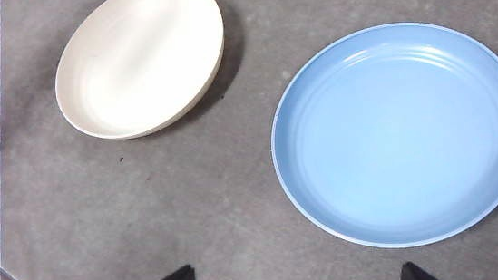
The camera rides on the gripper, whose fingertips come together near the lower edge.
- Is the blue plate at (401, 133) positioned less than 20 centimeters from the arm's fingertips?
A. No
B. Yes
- A. No
